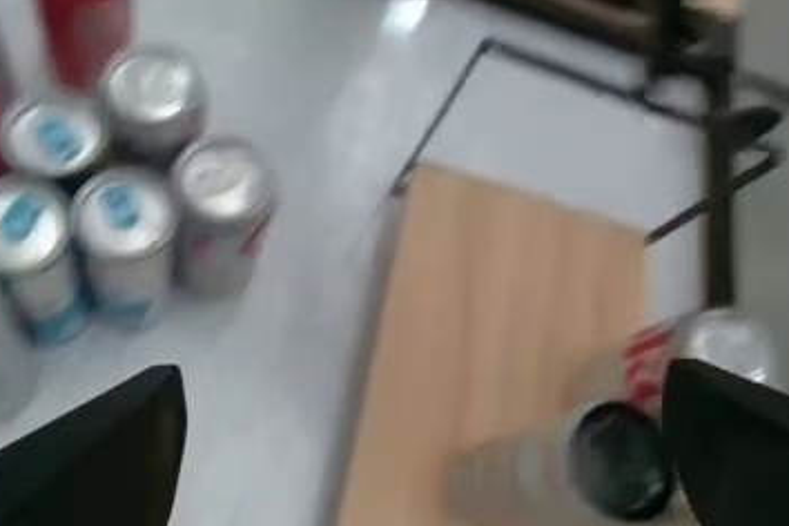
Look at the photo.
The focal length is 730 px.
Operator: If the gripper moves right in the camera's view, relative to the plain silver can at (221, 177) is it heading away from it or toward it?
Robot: away from it
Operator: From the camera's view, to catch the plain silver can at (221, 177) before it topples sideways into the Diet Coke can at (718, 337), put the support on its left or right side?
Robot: right
